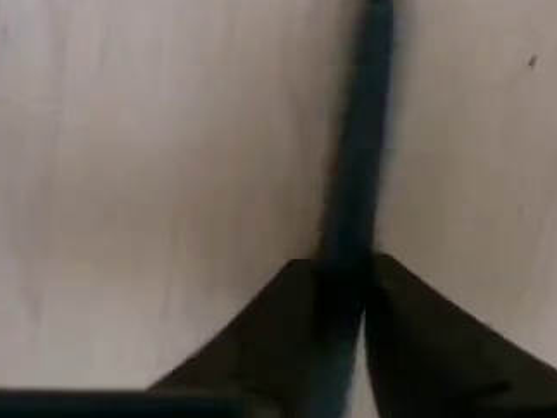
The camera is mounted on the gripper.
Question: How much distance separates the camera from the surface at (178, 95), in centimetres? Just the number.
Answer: 8.8

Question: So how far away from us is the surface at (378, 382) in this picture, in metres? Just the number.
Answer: 0.092

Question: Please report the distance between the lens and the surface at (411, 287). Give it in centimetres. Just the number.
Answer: 8.9

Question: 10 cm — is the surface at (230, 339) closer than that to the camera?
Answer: yes

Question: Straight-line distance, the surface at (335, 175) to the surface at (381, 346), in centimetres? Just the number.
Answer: 2.8

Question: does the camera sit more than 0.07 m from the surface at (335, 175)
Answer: yes

